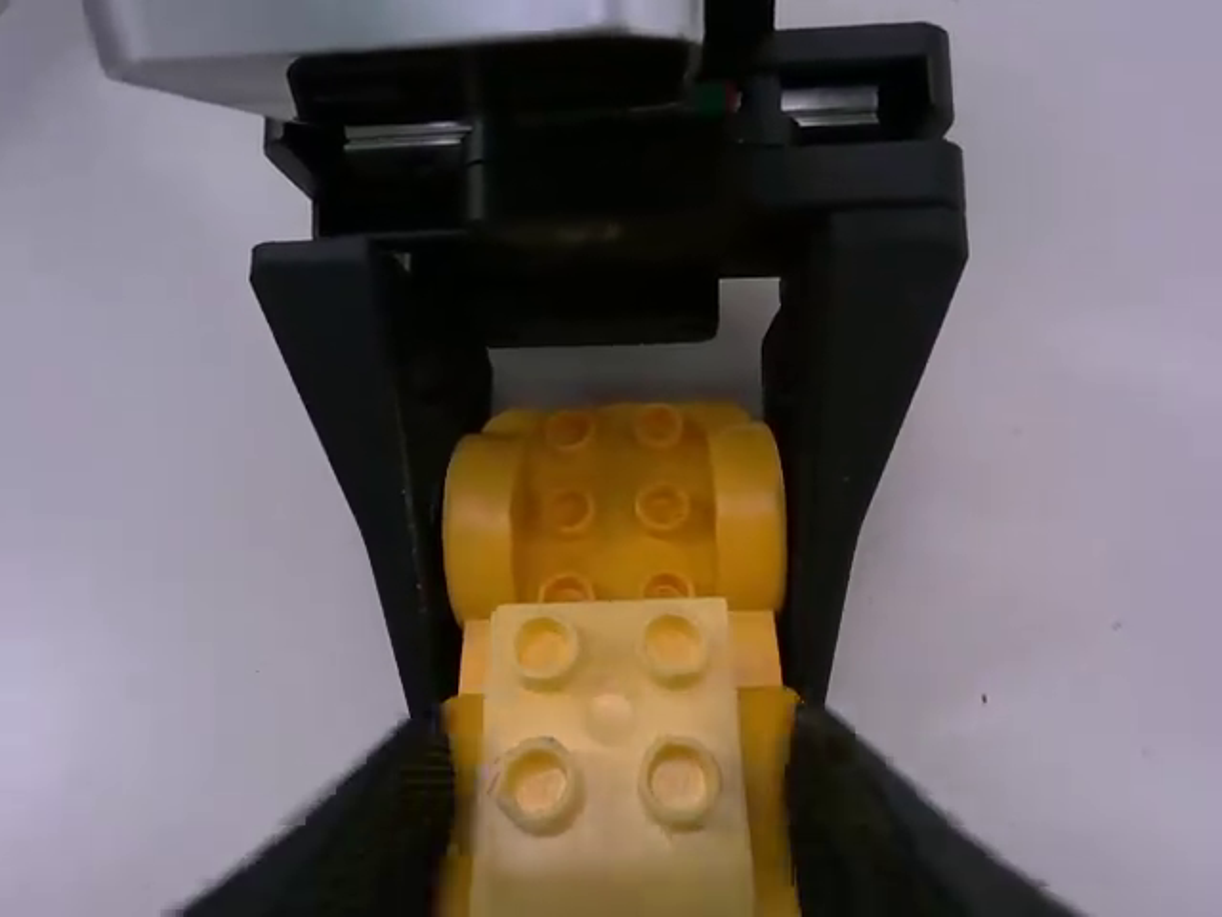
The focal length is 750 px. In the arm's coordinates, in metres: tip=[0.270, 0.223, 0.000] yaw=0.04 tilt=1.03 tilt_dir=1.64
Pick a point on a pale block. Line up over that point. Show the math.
Pale block: pixel (611, 717)
Where the gripper would land: (618, 742)
Gap right in the picture ≈ -0.001 m
Gap up in the picture ≈ 0.001 m
Picture right, in the arm's axes = (cos(yaw), sin(yaw)) = (cos(0.04), sin(0.04)) = (0.999, 0.040)
Picture up, in the arm's axes = (-sin(yaw), cos(yaw)) = (-0.040, 0.999)
Move = gap right · picture right + gap up · picture up = -0.001 · (0.999, 0.040) + 0.001 · (-0.040, 0.999) = (-0.001, 0.001) m
Goal = tip + move = (0.270, 0.223) + (-0.001, 0.001) = (0.269, 0.224) m
Distance to move = √((-0.001)² + 0.001²) = 0.001 m
Already lined up (within 0.02 m)? 0.001 < 0.02, so yes
